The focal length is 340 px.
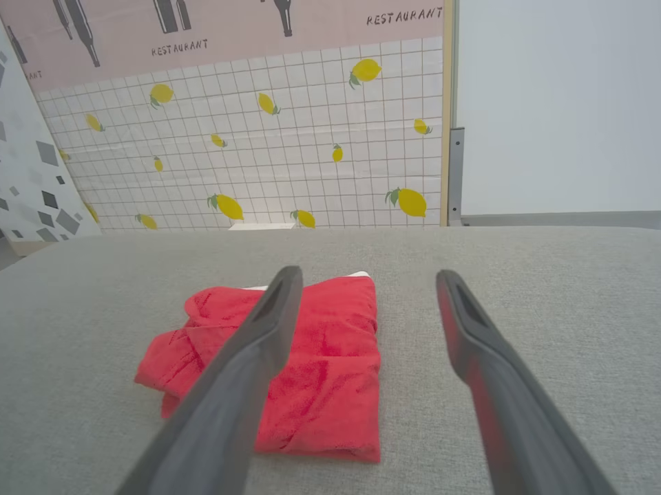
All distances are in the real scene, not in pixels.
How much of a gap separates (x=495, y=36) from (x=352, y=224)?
0.628 m

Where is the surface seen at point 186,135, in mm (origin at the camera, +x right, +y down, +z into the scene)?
(-420, -329, 1029)

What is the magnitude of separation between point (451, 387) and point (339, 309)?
0.100 meters

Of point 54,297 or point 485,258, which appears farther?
point 54,297

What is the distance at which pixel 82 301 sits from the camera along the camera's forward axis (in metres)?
0.419

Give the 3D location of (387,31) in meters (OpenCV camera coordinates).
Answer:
(0.134, -0.499, 0.770)

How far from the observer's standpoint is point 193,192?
3.697 feet

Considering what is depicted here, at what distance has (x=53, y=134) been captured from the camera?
1.139 metres

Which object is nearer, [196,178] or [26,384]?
[26,384]

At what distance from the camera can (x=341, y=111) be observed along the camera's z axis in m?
0.884

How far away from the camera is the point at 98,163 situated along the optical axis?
3.798ft

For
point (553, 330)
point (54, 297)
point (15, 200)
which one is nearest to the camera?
point (553, 330)

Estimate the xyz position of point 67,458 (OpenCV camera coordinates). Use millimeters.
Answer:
(-188, 152, 251)

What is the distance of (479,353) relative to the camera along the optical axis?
0.075m

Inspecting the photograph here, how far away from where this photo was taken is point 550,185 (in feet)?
3.246

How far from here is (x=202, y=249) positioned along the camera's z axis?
496 millimetres

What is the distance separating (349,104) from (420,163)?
0.240 meters

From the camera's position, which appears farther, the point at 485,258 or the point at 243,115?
the point at 243,115

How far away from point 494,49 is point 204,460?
42.59 inches

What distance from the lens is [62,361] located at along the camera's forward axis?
33.3cm

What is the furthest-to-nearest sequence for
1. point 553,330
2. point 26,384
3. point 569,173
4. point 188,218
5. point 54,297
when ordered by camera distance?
point 188,218 → point 569,173 → point 54,297 → point 26,384 → point 553,330

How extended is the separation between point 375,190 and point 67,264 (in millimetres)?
706

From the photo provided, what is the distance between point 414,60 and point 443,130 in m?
0.179
